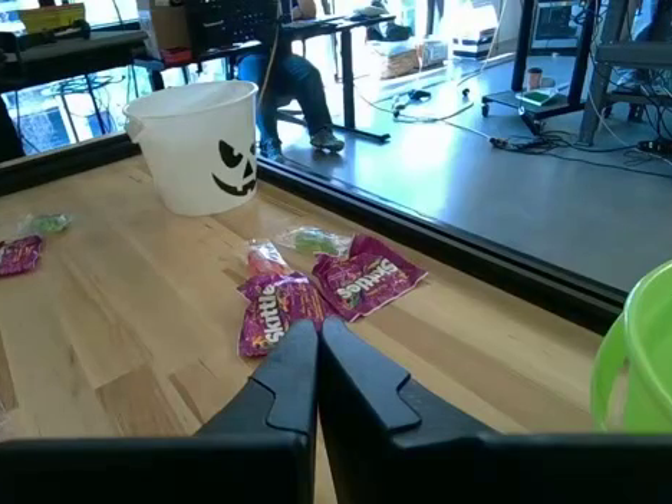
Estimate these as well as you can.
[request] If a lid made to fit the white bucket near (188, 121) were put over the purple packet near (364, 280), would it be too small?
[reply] no
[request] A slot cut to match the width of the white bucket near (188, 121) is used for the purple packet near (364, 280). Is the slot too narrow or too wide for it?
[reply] too wide
